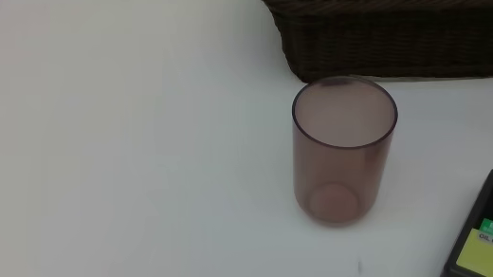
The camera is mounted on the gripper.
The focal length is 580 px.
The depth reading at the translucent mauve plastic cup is 365 mm.
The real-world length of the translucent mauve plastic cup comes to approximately 113 mm.
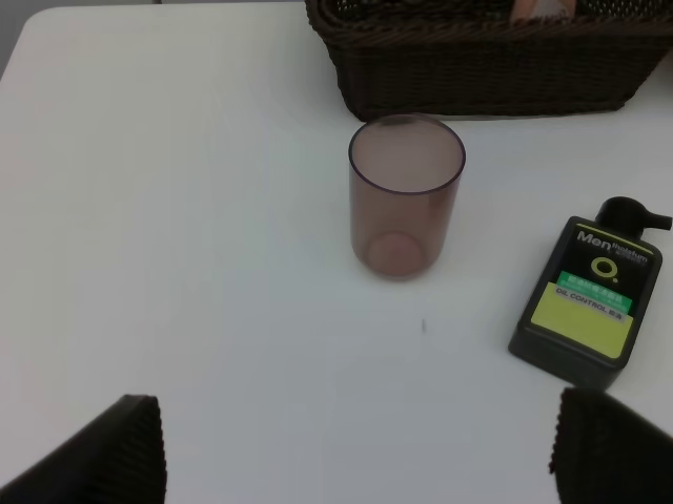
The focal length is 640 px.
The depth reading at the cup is 364 mm.
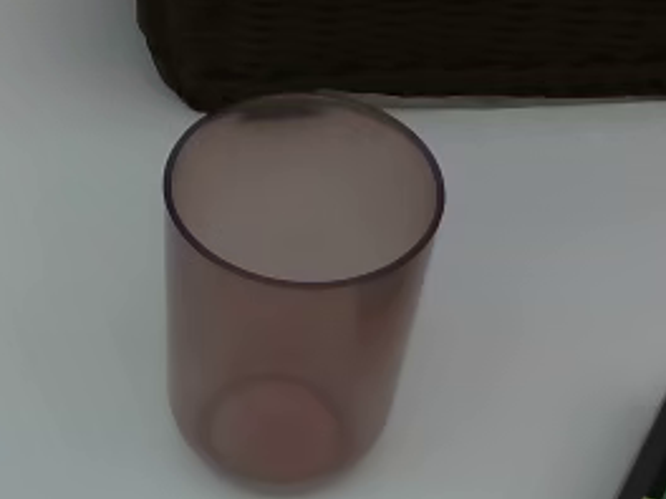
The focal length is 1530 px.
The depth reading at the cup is 365 mm.
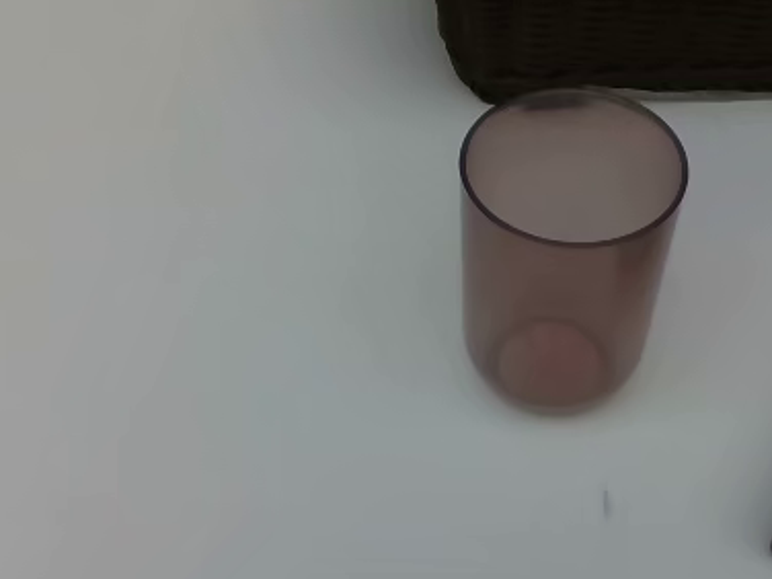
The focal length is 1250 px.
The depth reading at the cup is 367 mm.
